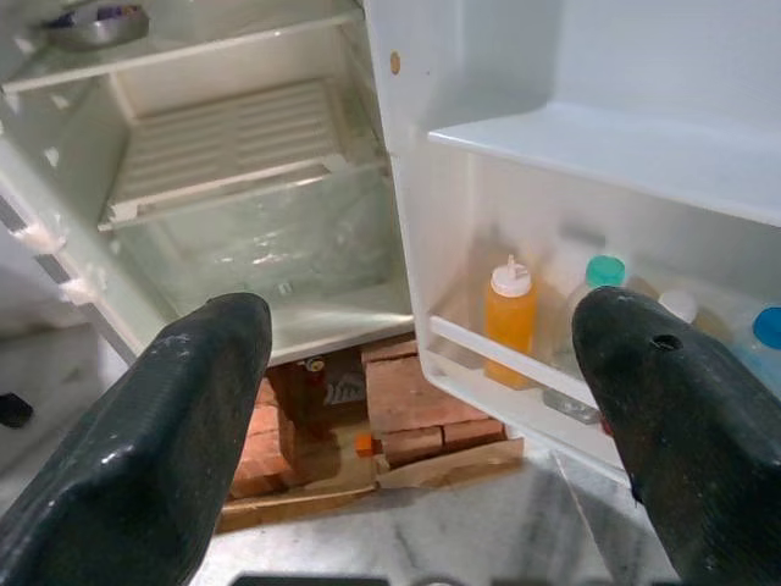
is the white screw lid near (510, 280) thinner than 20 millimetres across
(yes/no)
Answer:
no
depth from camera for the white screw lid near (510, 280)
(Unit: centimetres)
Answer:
49.1
